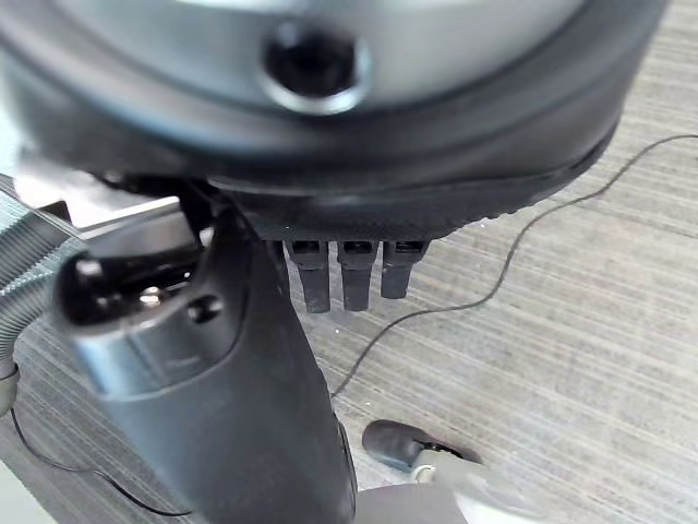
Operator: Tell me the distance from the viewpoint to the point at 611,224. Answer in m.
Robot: 0.569
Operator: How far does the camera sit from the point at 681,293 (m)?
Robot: 0.518
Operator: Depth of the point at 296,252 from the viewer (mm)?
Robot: 119
